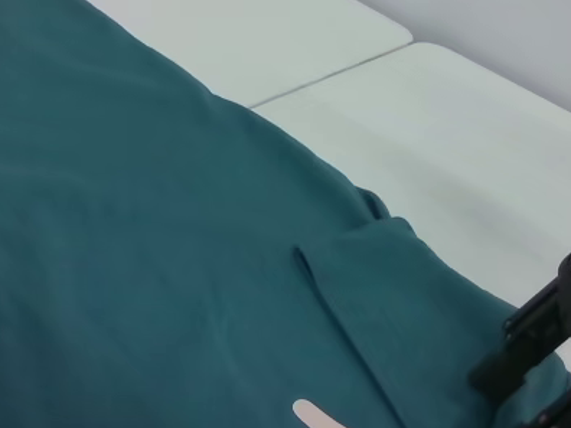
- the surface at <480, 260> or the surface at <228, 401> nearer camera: the surface at <228, 401>
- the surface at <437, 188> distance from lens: 612 millimeters
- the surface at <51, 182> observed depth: 475 millimeters
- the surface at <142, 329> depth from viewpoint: 408 millimeters
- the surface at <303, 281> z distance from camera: 472 millimeters
